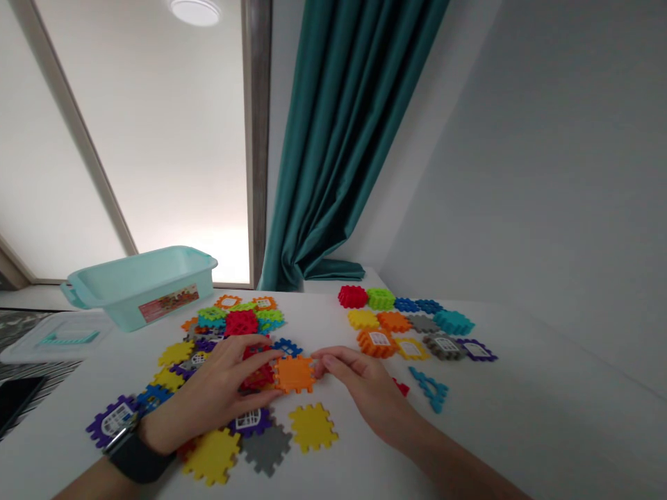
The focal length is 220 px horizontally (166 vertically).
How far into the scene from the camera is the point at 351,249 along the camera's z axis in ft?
4.099

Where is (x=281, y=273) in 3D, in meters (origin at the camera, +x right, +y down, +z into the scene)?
(-0.280, 0.165, 1.125)

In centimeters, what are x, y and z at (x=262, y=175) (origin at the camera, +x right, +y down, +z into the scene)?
(-30.8, -42.9, 89.4)

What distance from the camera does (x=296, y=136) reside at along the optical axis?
0.704 meters

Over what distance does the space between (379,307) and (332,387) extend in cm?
25.4

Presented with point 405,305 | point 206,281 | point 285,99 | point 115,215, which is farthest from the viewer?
point 115,215

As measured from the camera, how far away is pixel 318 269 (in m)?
1.138

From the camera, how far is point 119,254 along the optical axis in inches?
40.10

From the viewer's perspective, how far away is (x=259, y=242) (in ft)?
3.616

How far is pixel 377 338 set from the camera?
417 millimetres

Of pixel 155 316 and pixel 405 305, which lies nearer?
pixel 155 316

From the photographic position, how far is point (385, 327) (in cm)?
47.5

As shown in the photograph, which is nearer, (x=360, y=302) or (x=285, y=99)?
(x=360, y=302)

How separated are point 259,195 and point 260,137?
0.969 ft

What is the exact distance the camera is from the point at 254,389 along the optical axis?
0.964 feet

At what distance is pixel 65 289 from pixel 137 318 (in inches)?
5.28

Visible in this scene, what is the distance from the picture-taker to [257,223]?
1.027 meters

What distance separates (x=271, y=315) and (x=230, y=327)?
0.093 meters

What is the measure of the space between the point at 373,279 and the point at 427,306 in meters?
0.634

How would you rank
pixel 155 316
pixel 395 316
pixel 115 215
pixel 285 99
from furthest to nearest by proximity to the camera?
pixel 115 215, pixel 285 99, pixel 395 316, pixel 155 316

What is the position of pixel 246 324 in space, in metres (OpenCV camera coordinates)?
(-0.165, 0.190, 0.388)

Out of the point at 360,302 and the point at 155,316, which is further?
the point at 360,302

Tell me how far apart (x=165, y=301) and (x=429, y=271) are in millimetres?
1261
